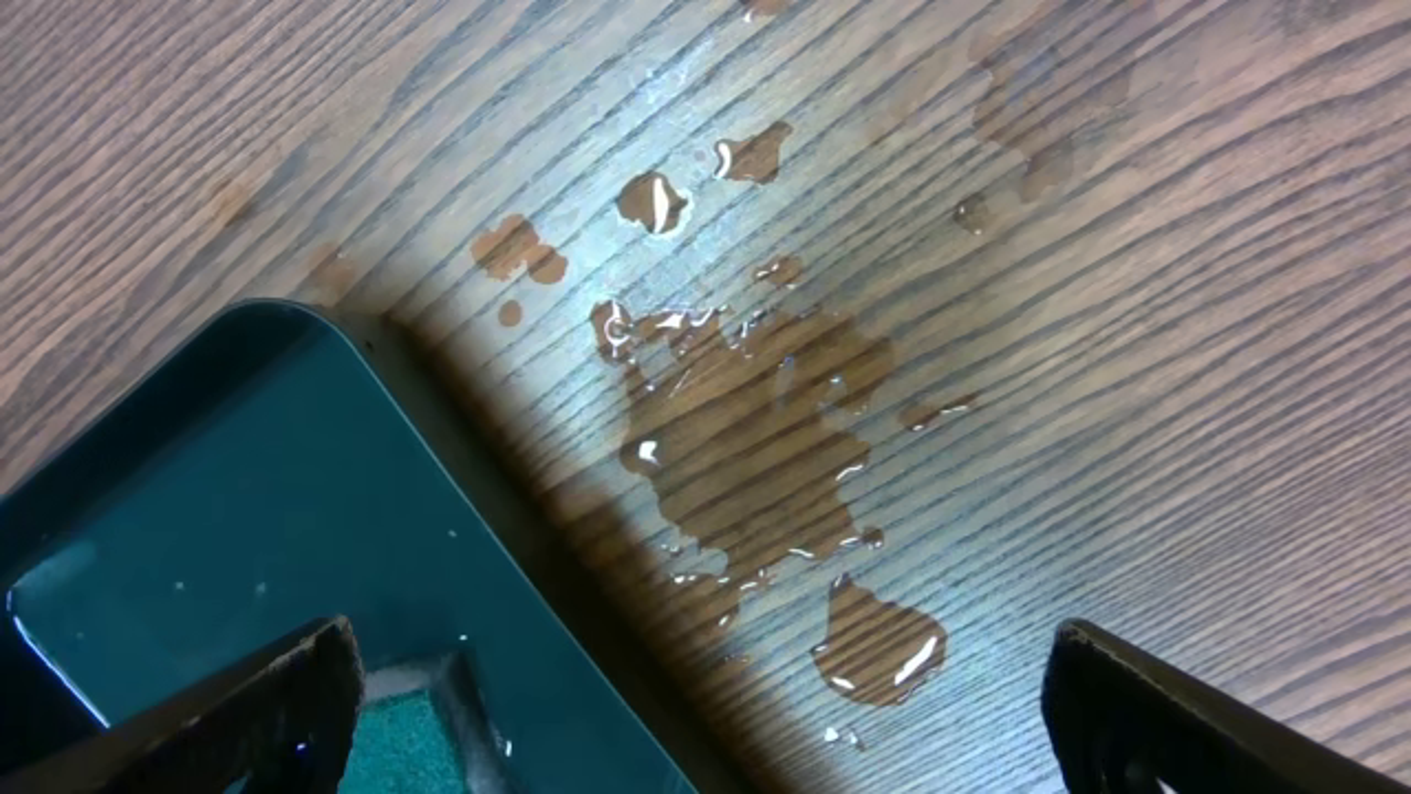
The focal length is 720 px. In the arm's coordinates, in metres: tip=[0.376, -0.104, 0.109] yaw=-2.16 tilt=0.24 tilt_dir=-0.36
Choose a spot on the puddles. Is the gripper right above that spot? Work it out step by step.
Puddles: at (750, 444)
Spot straight below the gripper: (722, 439)
Gap right in the image ≈ 0.007 m
Gap up in the image ≈ -0.001 m
Image right, in the arm's axes = (cos(yaw), sin(yaw)) = (cos(-2.16), sin(-2.16)) = (-0.556, -0.831)
Image up, in the arm's axes = (-sin(yaw), cos(yaw)) = (0.831, -0.556)
Move = gap right · image right + gap up · image up = 0.007 · (-0.556, -0.831) + (-0.001) · (0.831, -0.556) = (-0.005, -0.005) m
Goal = tip + move = (0.376, -0.104) + (-0.005, -0.005) = (0.371, -0.109) m
Distance to move = √((-0.005)² + (-0.005)²) = 0.007 m
Lined up (within 0.02 m)? 0.007 < 0.02, so yes
